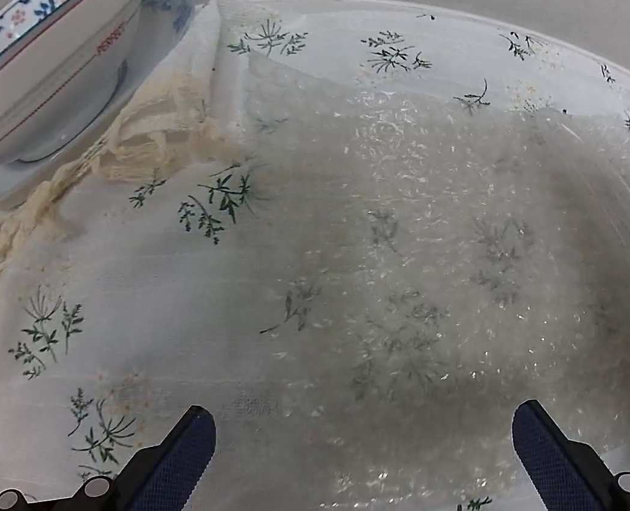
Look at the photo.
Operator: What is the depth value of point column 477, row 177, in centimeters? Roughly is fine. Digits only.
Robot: 16
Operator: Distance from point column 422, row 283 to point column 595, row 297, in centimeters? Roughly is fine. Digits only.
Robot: 9
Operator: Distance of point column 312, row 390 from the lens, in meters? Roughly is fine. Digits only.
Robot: 0.13
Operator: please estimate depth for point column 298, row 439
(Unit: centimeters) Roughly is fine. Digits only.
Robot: 12
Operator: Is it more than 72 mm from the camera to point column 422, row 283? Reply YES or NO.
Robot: YES
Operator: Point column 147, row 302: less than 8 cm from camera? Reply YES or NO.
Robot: NO
